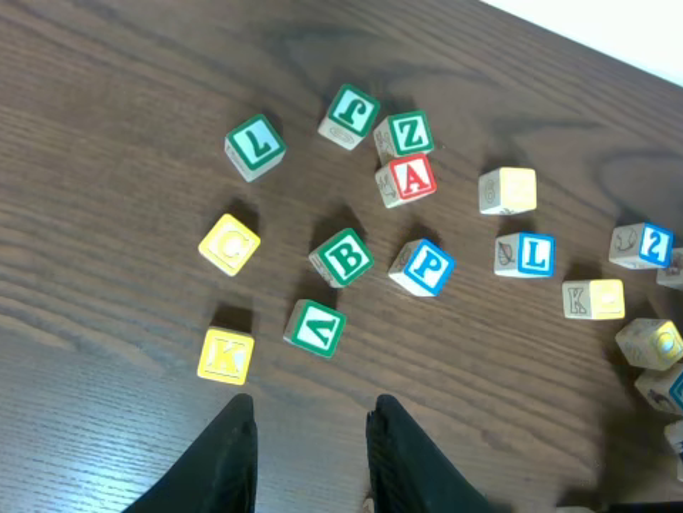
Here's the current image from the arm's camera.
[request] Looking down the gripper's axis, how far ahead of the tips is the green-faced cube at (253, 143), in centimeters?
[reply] 23.5cm
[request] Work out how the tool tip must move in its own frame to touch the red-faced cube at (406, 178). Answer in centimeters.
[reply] right 6.8cm; down 2.2cm; forward 24.6cm
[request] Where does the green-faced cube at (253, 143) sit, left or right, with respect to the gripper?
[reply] left
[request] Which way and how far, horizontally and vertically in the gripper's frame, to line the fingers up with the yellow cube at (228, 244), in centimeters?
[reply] left 5.2cm; down 5.1cm
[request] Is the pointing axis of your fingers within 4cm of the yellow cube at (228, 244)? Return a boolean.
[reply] false
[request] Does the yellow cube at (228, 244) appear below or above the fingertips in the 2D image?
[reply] above
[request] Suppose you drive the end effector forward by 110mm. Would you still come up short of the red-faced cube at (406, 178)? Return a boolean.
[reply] true
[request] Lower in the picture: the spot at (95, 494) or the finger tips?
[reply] the spot at (95, 494)
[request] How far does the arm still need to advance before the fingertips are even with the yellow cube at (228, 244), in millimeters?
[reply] 199mm
